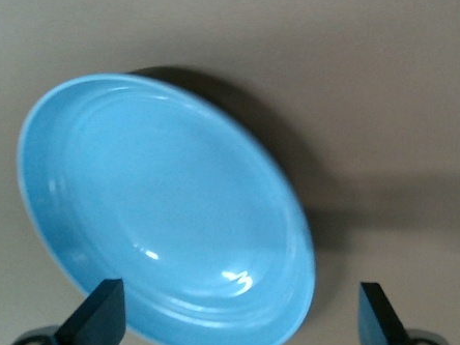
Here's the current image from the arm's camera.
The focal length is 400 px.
How far should you strafe to line up with the blue plate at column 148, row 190?
A: 6.4 cm to the left B: 6.4 cm to the right
A
